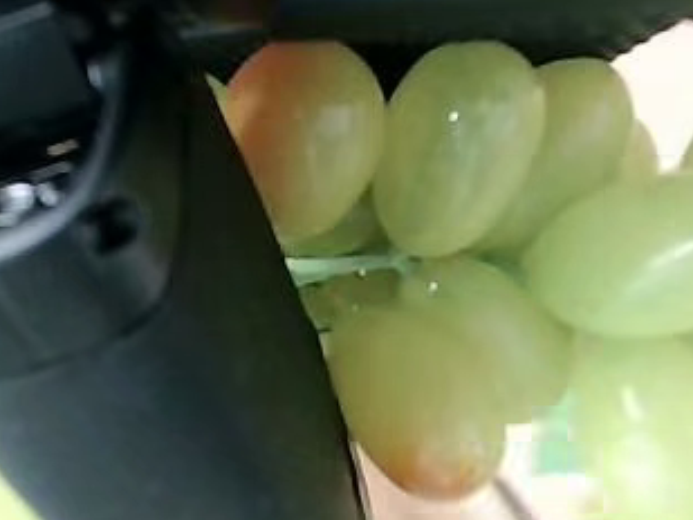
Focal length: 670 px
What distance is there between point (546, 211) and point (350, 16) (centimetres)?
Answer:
4.4 centimetres
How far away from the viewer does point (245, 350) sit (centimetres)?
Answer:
6.2 centimetres
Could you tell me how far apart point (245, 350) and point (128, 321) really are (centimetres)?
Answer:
1.3 centimetres
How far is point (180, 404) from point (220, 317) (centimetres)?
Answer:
0.9 centimetres
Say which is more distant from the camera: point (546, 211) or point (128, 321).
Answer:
Point (546, 211)
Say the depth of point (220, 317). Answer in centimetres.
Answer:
5.9 centimetres
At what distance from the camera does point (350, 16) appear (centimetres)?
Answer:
6.4 centimetres
